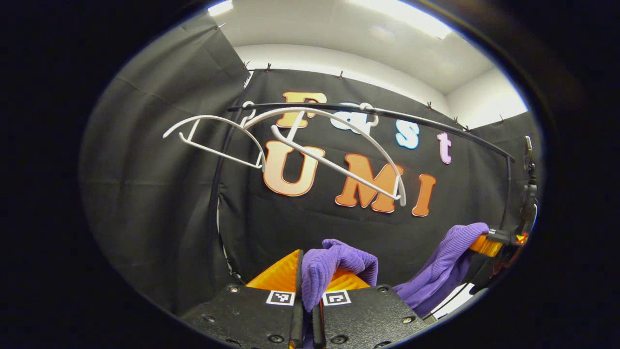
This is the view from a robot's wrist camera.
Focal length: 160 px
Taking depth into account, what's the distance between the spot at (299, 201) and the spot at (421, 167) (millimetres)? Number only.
763
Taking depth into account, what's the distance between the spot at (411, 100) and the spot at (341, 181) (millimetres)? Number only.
939
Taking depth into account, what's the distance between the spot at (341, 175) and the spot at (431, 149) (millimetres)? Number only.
691
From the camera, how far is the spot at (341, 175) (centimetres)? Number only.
77.6
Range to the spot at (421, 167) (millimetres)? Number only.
765
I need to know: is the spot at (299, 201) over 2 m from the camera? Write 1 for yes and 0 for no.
0
